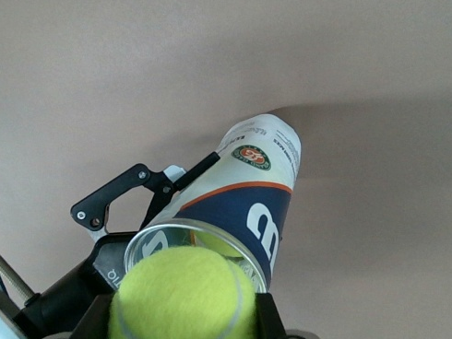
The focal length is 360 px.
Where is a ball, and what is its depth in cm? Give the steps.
Location: (183, 320)
Endpoints: (109, 321), (255, 321)
Size in the image = 255 − 109 = 146 px
Real size ≈ 5.5 cm
Distance from the camera = focal length × real size / size in the image = 360 × 5.5 / 146 = 13.6 cm
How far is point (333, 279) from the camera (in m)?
0.401
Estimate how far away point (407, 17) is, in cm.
26.4
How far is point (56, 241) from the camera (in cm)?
60.0
